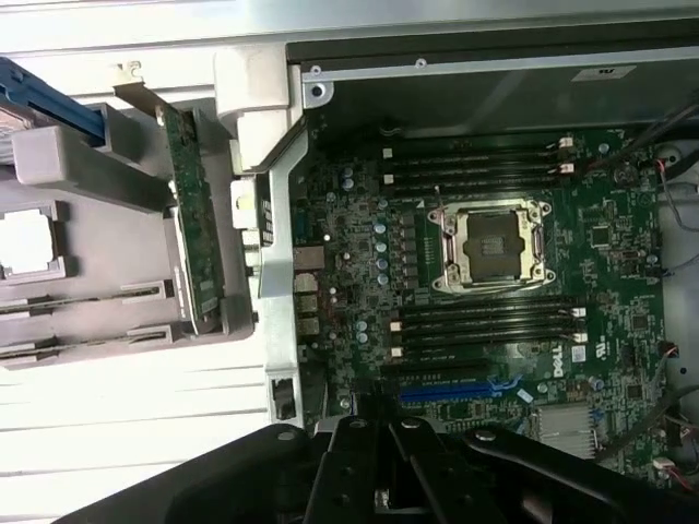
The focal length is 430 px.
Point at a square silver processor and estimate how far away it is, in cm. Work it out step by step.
Location: (492, 237)
Edge pixels: (442, 249), (542, 242)
Span in the image = √((542 − 442)² + (249 − 242)²) = 100 px
Real span ≈ 8.4 cm
Distance = focal length × real span ÷ span in the image = 430 × 8.4 ÷ 100 = 36.1 cm
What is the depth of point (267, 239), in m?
0.220
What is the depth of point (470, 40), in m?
0.203
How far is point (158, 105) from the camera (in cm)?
27.9
